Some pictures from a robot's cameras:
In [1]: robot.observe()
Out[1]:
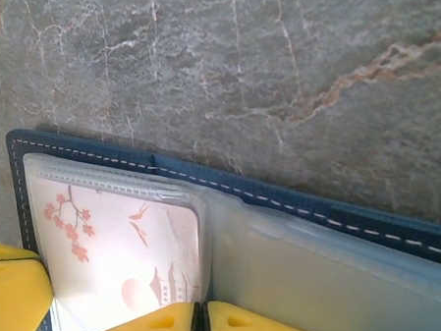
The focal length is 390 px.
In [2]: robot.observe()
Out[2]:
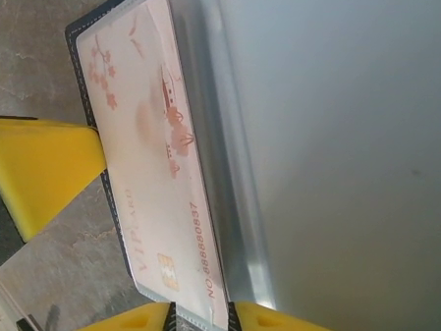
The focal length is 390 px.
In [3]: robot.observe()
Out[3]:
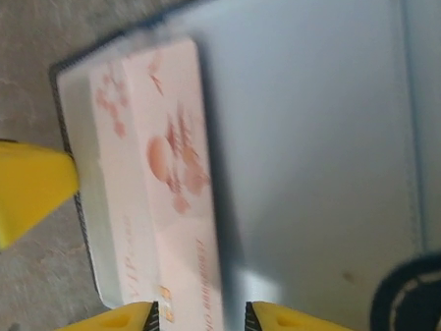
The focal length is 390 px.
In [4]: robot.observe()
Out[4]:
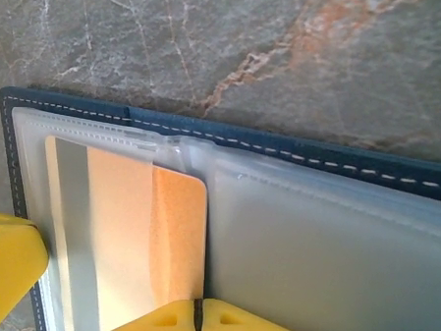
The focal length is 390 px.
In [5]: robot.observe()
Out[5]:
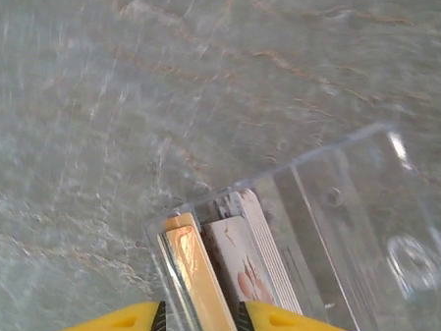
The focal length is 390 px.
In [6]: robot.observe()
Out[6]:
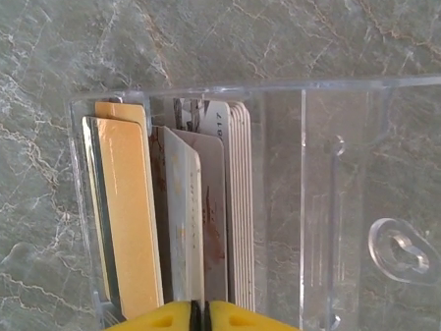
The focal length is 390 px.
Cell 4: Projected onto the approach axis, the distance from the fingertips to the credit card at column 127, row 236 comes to 14 millimetres.
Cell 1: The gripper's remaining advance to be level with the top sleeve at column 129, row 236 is 8 millimetres.
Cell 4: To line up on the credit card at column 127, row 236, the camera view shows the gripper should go up.
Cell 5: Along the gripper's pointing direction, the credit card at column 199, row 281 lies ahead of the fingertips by 73 millimetres.
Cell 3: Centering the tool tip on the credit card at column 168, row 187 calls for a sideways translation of 10 millimetres left.
